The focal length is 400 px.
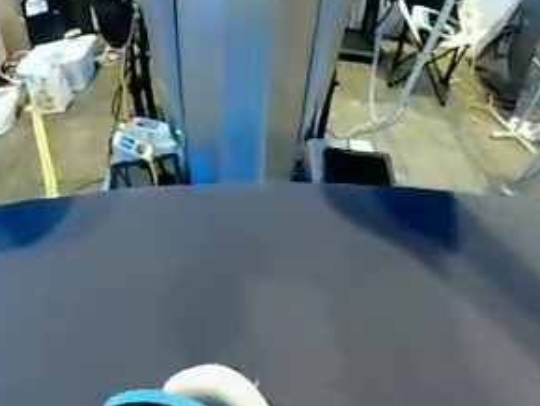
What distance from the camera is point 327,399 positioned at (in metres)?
0.272

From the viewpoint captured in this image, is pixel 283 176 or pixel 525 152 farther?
pixel 525 152

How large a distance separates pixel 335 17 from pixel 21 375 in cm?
66.9

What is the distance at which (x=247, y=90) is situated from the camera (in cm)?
65.0

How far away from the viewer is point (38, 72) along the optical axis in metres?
1.704

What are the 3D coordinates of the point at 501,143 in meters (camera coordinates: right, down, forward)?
(1.258, -0.398, 1.920)

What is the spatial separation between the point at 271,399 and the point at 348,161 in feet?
2.920

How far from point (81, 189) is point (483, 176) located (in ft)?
5.824

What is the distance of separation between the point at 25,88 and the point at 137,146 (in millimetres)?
1441

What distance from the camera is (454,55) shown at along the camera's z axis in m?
2.050

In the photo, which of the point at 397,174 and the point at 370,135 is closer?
the point at 397,174

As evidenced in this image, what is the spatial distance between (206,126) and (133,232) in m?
0.403

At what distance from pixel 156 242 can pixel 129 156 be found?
781 millimetres

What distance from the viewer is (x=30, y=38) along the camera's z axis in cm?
198.2

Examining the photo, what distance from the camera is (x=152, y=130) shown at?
1.092 m

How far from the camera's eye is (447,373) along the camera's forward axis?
28.8cm

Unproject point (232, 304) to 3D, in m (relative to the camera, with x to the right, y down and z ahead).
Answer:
(-0.032, 0.085, 0.326)

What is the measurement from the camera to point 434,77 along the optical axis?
2.213 m

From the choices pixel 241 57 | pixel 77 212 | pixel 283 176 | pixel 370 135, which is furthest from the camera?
pixel 370 135

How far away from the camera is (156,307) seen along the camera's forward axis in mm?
321

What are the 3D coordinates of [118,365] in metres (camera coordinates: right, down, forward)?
(-0.125, 0.125, 0.283)

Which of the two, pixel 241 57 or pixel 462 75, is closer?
pixel 241 57

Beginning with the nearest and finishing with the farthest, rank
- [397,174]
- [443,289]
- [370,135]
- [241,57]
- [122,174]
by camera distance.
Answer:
[443,289] < [241,57] < [122,174] < [397,174] < [370,135]
